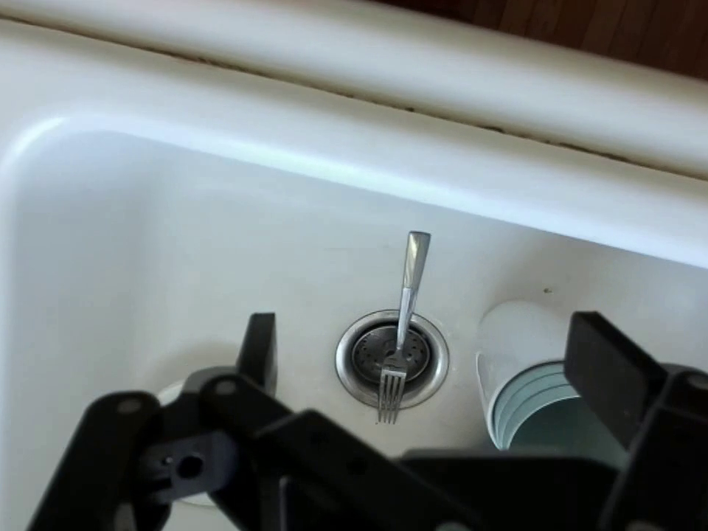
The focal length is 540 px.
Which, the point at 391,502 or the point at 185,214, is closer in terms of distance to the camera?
the point at 391,502

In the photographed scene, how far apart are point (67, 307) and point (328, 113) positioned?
261mm

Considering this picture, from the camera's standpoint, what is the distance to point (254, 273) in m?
0.510

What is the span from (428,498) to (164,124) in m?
0.257

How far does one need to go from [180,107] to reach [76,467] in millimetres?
227

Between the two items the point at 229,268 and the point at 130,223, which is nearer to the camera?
the point at 130,223

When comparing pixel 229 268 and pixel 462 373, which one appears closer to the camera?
pixel 229 268

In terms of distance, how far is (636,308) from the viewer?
0.515 meters

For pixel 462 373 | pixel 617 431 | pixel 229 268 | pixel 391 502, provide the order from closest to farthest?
1. pixel 391 502
2. pixel 617 431
3. pixel 229 268
4. pixel 462 373

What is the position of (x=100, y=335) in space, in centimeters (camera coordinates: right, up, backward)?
(-23.0, -6.3, -47.8)

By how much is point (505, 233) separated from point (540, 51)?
8.86 inches

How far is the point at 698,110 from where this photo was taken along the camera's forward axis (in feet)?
0.968

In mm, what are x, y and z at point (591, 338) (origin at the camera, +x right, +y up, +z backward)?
(64, -20, -151)

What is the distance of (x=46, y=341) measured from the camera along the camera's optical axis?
0.379 meters

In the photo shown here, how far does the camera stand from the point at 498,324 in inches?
18.46

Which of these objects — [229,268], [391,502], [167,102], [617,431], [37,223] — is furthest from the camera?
[229,268]

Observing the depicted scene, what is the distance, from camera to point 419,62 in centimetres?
28.4

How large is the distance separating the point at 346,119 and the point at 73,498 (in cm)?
23.3

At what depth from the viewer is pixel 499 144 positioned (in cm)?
29.1

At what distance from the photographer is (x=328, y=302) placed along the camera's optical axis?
1.718 ft

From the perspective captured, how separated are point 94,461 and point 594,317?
12.7cm

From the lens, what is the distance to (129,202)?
0.452 m

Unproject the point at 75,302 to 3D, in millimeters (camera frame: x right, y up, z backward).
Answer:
(-218, -29, -411)
